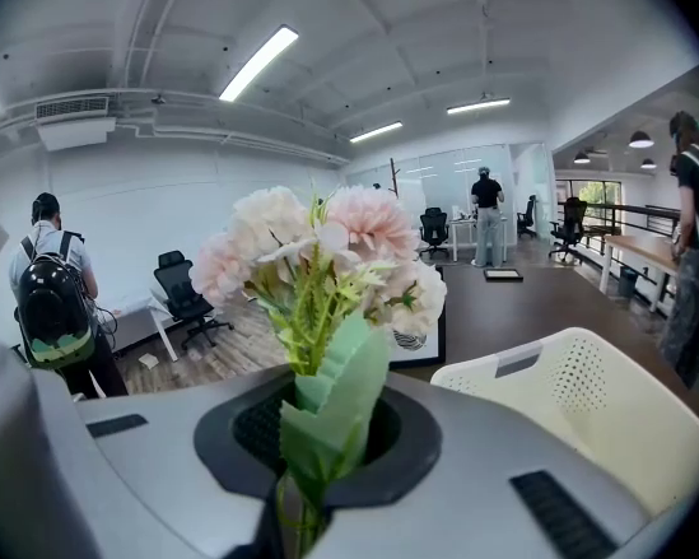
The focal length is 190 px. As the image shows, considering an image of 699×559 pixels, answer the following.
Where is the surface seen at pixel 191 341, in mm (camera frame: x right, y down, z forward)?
(-1985, 832, 1934)

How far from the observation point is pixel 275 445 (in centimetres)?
6.9

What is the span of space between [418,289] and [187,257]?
3406 mm

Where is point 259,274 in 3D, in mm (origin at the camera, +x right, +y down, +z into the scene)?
(-45, -2, 89)

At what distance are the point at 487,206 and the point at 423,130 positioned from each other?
276.9cm

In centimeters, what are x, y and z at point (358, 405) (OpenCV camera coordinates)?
(0.4, 4.8, 6.7)

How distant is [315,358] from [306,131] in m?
5.293

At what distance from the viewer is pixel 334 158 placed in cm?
463.4

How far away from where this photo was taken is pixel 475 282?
2.422 feet

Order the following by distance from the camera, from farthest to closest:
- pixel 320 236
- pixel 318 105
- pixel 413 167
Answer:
pixel 413 167
pixel 318 105
pixel 320 236

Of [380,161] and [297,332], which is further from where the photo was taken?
[380,161]

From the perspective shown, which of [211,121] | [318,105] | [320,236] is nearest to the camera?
[320,236]

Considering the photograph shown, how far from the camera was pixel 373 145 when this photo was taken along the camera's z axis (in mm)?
4605

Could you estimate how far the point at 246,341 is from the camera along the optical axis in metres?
1.897

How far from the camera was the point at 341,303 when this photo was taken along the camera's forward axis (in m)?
0.087

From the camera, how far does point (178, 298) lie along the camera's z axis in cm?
189.4

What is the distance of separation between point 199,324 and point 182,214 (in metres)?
1.757

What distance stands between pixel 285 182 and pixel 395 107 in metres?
3.126

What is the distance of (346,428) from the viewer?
6.4 cm

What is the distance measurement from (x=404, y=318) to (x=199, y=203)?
3.634 metres

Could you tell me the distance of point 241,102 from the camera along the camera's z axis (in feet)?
6.448

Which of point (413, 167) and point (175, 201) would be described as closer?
point (175, 201)

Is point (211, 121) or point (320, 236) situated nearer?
point (320, 236)
